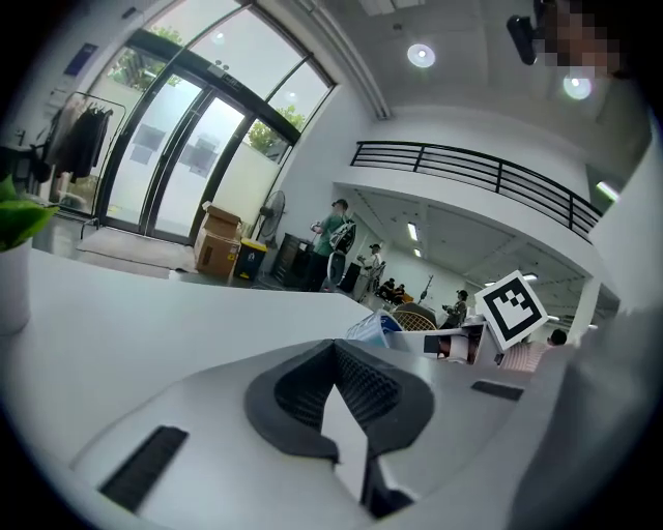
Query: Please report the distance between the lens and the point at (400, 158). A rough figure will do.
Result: Approx. 2.7 metres
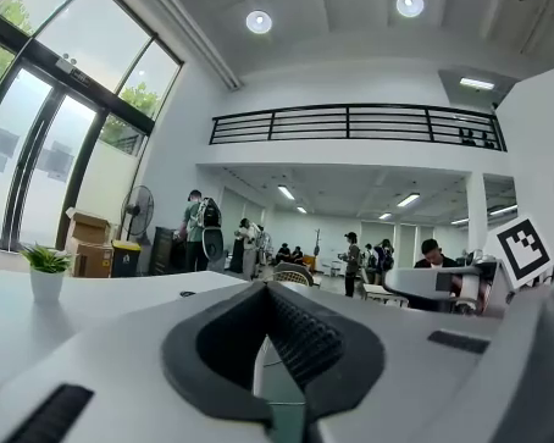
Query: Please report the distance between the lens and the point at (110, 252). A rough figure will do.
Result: Approx. 1.9 metres
